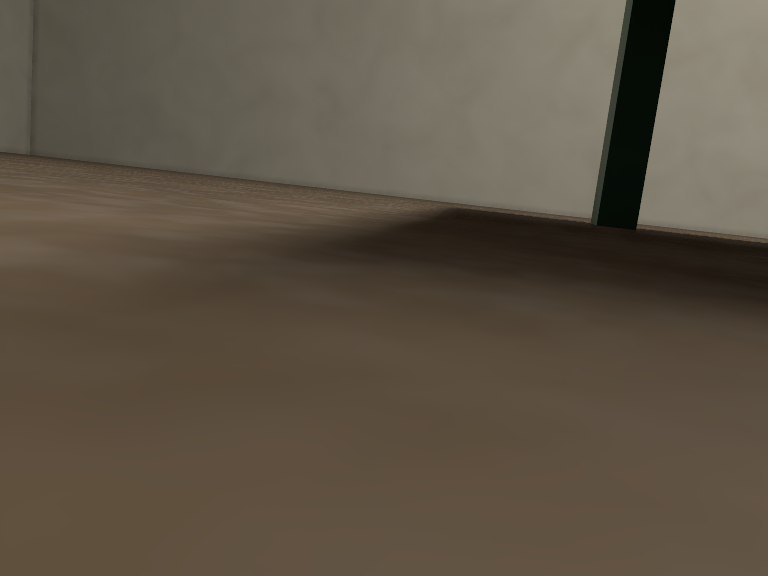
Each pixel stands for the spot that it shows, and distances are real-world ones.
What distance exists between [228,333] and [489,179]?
4143mm

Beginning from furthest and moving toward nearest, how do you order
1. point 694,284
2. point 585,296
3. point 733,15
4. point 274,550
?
point 733,15
point 694,284
point 585,296
point 274,550

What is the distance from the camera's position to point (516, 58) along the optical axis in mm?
4029

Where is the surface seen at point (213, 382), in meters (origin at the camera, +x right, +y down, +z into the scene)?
(-0.029, 0.016, 0.108)

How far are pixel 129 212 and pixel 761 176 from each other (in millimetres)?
4309

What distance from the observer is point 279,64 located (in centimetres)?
427.3

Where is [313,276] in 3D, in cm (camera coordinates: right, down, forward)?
(-2.7, -0.4, 24.3)

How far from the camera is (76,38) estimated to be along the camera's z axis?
4.476m

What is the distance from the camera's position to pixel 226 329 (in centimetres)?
14.6

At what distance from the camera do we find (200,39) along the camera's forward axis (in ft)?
14.225

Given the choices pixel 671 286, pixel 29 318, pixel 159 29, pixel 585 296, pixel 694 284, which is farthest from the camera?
pixel 159 29

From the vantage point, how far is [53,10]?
447.5 cm

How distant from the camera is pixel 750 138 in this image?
3876mm

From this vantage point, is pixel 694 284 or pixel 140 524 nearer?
pixel 140 524

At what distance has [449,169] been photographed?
4188mm

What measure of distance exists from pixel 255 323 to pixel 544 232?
832 mm

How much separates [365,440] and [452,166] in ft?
13.775

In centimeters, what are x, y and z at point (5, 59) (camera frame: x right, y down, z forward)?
(-257.9, -155.7, 430.6)

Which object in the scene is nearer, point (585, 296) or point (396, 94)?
point (585, 296)

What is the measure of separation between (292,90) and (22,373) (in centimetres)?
442.9

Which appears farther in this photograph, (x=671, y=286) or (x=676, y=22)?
(x=676, y=22)

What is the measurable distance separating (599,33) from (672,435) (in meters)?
4.345

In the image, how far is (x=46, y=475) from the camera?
0.232 feet
